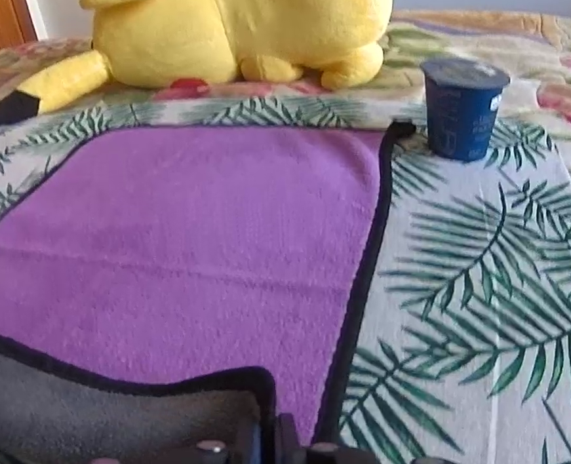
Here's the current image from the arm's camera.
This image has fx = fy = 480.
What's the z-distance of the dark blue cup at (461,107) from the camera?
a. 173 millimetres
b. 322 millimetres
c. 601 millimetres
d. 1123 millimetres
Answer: b.
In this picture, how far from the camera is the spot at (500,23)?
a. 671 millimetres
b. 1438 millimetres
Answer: a.
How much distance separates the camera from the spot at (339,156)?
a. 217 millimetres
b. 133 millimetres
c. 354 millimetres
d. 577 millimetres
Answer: c.
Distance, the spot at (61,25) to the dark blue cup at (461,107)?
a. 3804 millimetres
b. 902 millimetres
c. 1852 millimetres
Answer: c.
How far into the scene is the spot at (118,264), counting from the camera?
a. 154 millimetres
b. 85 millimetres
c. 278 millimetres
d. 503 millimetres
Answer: c.
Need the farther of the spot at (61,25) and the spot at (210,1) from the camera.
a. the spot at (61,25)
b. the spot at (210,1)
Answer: a.
